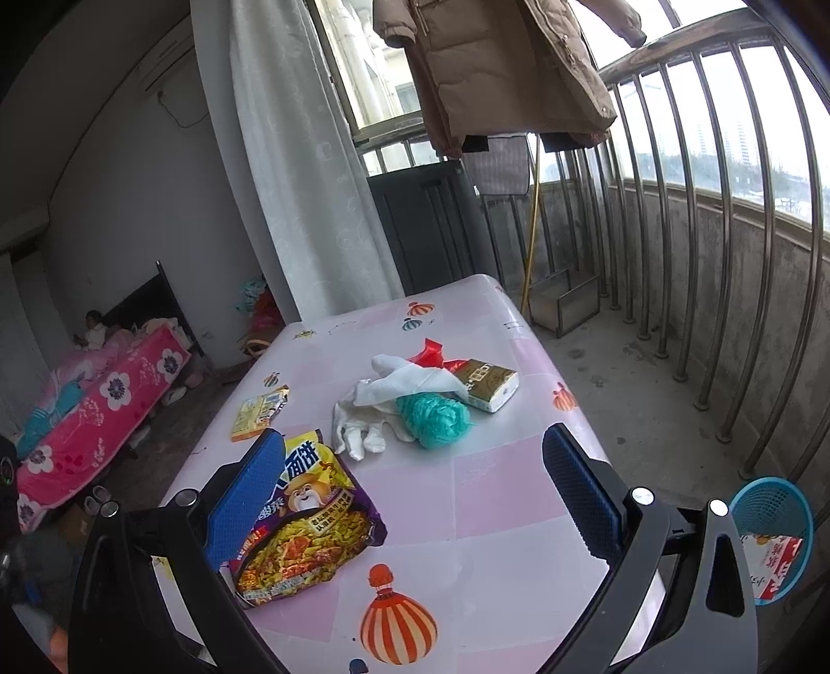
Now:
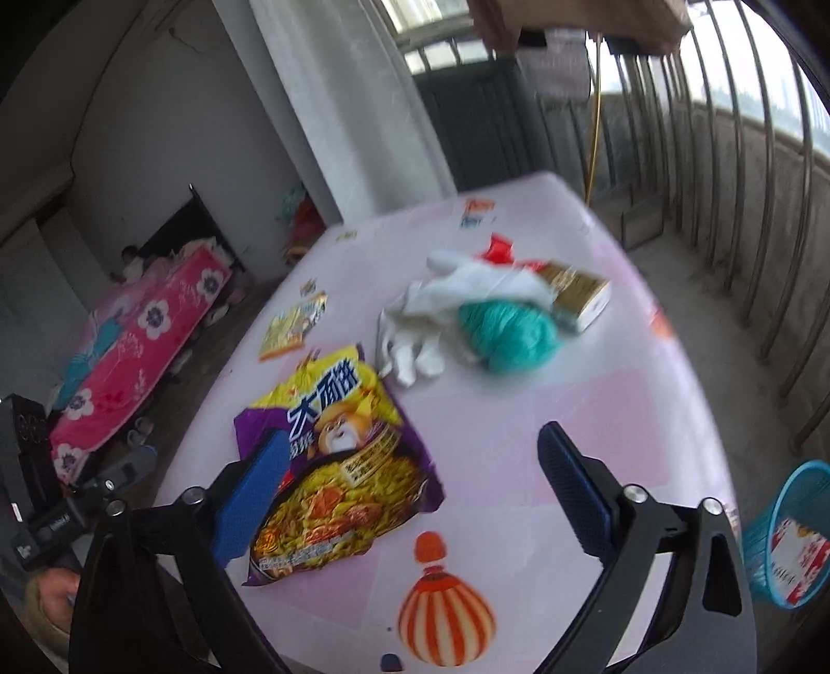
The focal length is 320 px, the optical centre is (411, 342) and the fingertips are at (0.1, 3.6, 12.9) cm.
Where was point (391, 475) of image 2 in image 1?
[347, 525]
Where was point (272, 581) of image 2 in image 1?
[254, 607]
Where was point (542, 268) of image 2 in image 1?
[462, 366]
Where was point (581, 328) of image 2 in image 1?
[494, 409]
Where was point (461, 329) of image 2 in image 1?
[398, 416]
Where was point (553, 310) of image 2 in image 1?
[469, 397]
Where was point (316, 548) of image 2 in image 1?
[290, 581]
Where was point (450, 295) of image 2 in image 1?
[388, 391]
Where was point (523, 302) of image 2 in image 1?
[443, 393]
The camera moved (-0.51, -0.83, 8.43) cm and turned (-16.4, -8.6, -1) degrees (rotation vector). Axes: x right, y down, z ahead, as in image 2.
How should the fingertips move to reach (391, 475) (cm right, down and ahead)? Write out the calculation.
In image 1: (347, 525)
Lens distortion: too large to triangulate
Depth by eye: about 21.8 cm
Right of the camera: about -1.5 cm
Down from the camera: about 9.7 cm
Offset = (right, down, depth) - fingertips = (-1.5, 9.7, 21.8) - (0.1, 3.6, 12.9) = (-1.6, 6.1, 8.9) cm
Would the fingertips close on that exact spot? no
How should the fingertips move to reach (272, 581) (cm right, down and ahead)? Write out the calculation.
In image 1: (254, 607)
Lens distortion: too large to triangulate
Depth by eye: about 17.0 cm
Right of the camera: about -10.4 cm
Down from the camera: about 17.8 cm
Offset = (right, down, depth) - fingertips = (-10.4, 17.8, 17.0) - (0.1, 3.6, 12.9) = (-10.5, 14.2, 4.1) cm
Would the fingertips close on that exact spot? no
